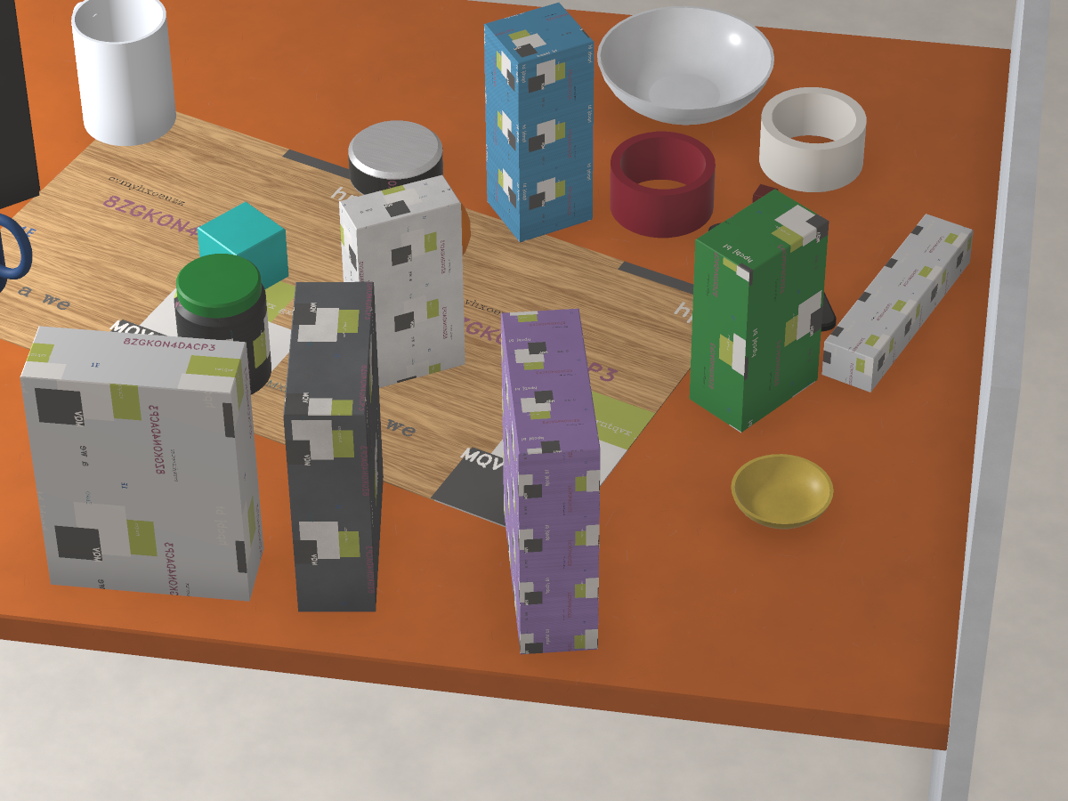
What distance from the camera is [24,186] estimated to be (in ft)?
9.396

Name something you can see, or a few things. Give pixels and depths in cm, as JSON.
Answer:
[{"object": "bowl", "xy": [781, 490], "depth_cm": 258.1}]

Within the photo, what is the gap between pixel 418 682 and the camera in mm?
2457

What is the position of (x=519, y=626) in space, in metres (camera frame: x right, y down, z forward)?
(-0.011, 0.172, 2.441)

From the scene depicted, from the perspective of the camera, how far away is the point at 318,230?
9.318 feet

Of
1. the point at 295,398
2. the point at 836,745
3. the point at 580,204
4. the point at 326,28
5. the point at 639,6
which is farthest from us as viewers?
the point at 639,6

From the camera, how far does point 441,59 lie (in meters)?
3.035

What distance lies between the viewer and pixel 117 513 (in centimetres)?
244.9

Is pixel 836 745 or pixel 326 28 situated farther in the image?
pixel 836 745

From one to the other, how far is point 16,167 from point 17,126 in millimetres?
43

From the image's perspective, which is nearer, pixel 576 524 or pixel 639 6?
pixel 576 524

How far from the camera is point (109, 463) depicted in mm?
2414

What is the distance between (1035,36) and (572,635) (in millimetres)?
582

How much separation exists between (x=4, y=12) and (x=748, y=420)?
0.729 metres

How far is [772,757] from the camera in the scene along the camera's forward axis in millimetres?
3428

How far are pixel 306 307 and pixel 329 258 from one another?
1.231 ft

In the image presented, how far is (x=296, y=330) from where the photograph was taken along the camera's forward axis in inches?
95.21

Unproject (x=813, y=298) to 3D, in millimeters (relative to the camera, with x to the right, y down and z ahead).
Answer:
(228, -83, 2616)
